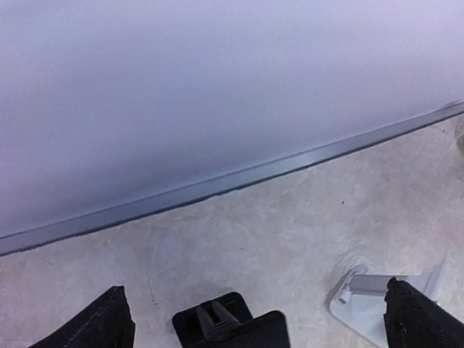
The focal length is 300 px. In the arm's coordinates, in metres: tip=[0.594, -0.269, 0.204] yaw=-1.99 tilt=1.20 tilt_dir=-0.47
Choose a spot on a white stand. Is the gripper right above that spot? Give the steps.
White stand: at (357, 304)
Spot straight below the gripper: (242, 334)
Error right in the image: about 0.124 m
Error up in the image: about 0.041 m
Image right, in the arm's axes = (cos(yaw), sin(yaw)) = (cos(-1.99), sin(-1.99)) = (-0.407, -0.913)
Image up, in the arm's axes = (-sin(yaw), cos(yaw)) = (0.913, -0.407)
Move = error right * image right + error up * image up = 0.124 * (-0.407, -0.913) + 0.041 * (0.913, -0.407) = (-0.013, -0.130) m
New position = tip + move = (0.594, -0.269) + (-0.013, -0.130) = (0.581, -0.399) m
Length of the move = sqrt((-0.013)^2 + (-0.130)^2) = 0.131 m
Lined up (within 0.02 m)? 0.131 >= 0.02, so no
